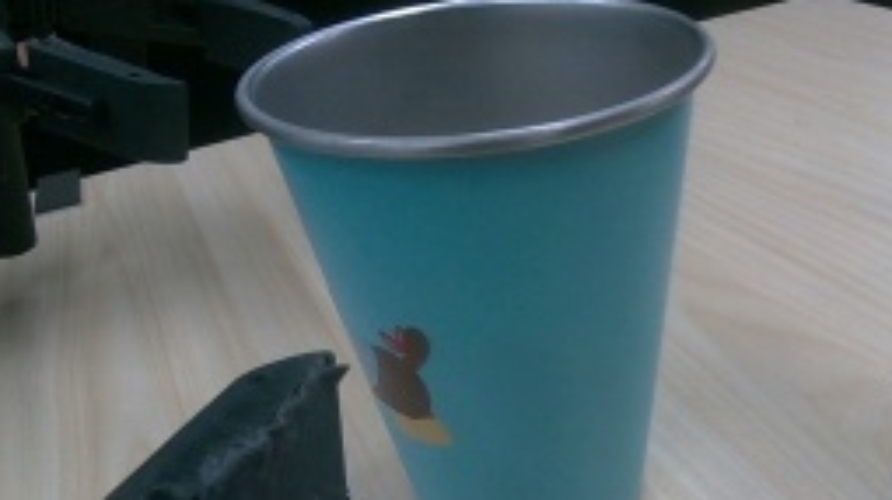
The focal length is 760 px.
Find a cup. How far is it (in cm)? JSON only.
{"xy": [487, 253], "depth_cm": 12.4}
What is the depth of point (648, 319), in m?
0.155
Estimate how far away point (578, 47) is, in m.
0.168
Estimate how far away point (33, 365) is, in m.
0.269
